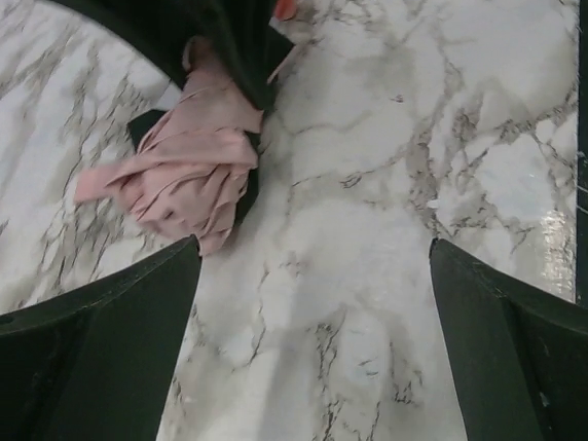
### How far apart are the fingertips and the umbrella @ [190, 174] (cm)?
8.9 cm in a straight line.

